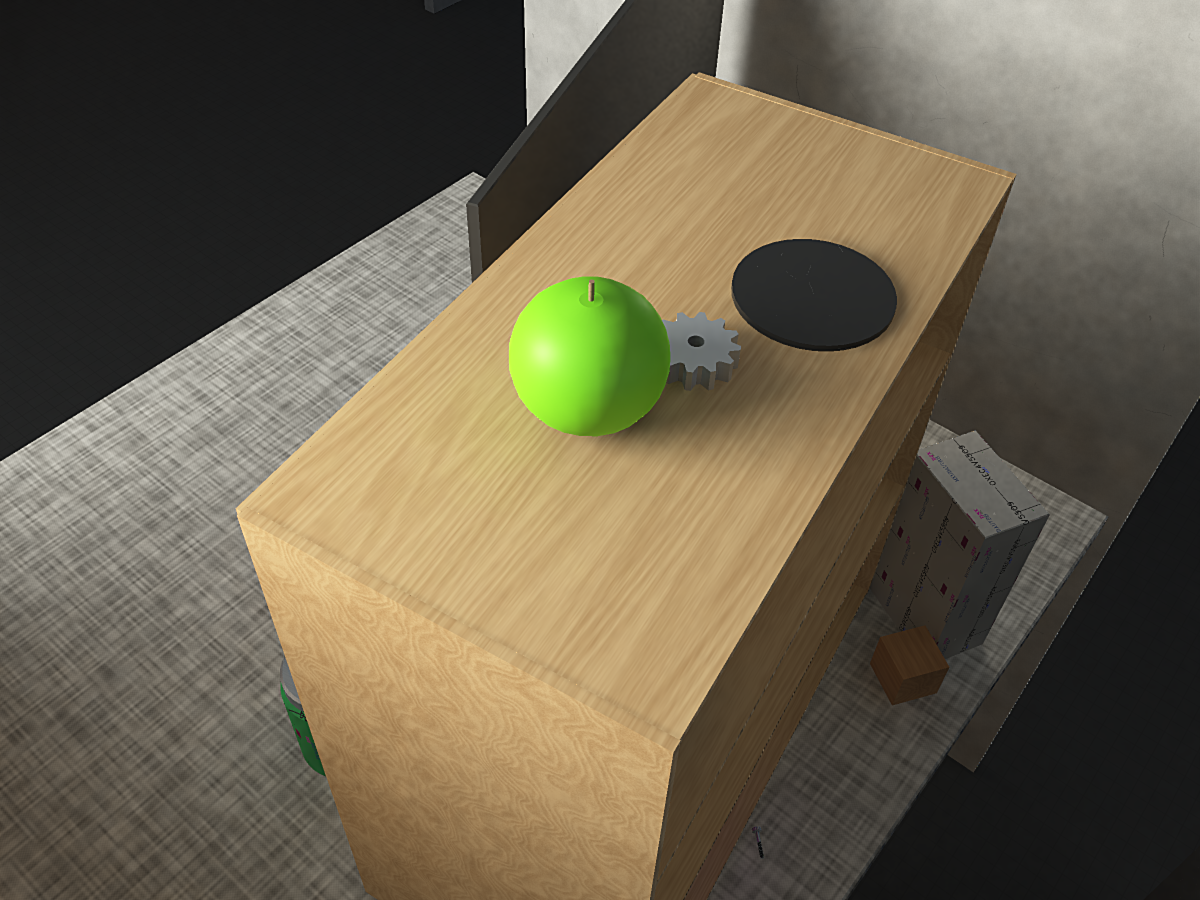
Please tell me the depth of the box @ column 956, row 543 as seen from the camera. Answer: Around 85.7 cm
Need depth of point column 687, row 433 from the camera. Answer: Around 53.2 cm
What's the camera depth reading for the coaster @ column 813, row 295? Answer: Around 59.5 cm
